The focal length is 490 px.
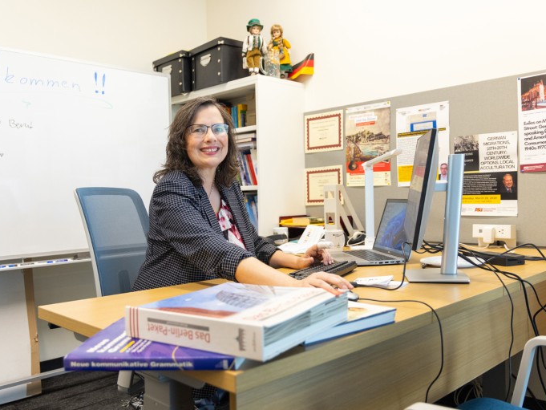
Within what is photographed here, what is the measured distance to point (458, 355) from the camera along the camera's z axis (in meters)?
1.24

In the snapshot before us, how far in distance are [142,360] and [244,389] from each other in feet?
0.45

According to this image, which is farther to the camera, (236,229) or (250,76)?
(250,76)

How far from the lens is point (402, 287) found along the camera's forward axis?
1186mm

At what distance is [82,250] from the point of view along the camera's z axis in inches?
97.5

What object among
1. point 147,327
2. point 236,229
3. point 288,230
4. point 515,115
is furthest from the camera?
point 288,230

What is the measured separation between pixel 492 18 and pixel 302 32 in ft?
3.69

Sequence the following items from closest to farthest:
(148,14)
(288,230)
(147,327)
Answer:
(147,327) < (288,230) < (148,14)

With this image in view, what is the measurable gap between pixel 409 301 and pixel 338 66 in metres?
1.96

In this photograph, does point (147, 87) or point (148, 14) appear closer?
point (147, 87)

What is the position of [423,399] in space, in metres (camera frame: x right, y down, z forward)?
(0.35, 0.45, 1.13)

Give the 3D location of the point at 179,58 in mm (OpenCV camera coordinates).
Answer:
(-585, -922, 3059)

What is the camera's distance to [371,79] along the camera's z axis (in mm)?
2556

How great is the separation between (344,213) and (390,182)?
31cm

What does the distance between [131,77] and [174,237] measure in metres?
1.65

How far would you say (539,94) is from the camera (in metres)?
1.92

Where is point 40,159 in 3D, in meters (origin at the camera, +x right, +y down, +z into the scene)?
(-1.12, -0.22, 2.34)

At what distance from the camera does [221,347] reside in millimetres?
625

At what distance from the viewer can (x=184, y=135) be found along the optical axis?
1584 millimetres

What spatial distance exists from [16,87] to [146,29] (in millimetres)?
1227

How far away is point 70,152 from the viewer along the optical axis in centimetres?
244

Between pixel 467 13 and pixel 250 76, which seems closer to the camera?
pixel 467 13

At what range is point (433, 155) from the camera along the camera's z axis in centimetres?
117
